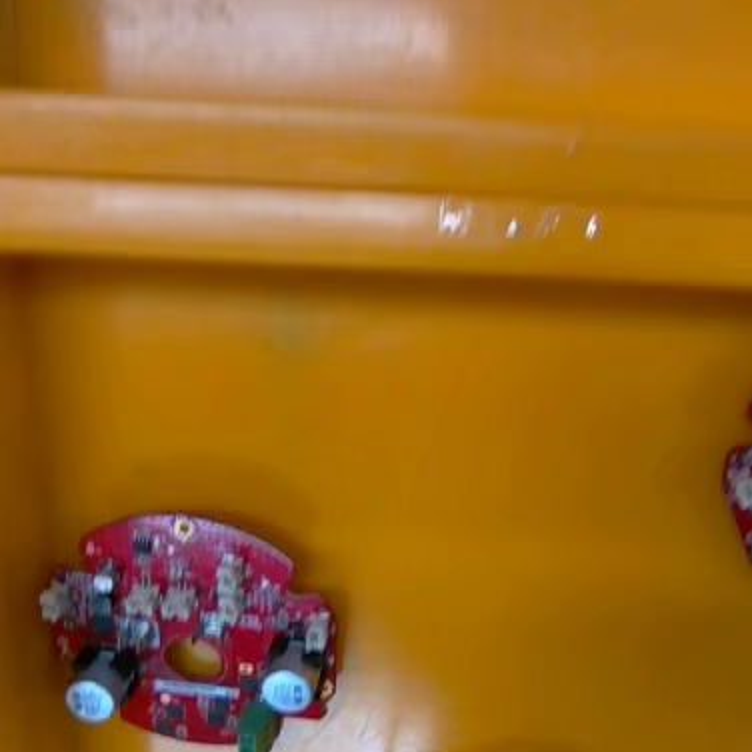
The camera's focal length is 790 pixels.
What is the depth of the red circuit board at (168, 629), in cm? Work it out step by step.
Actual size ~ 9.1 cm
Edge pixels: (53, 629), (335, 629)
Apparent size = 335 - 53 = 282 px
Distance = focal length * actual size / apparent size = 790 * 9.1 / 282 = 25.5 cm
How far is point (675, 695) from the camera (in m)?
0.258
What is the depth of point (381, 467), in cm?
23.8
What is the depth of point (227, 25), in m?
0.204
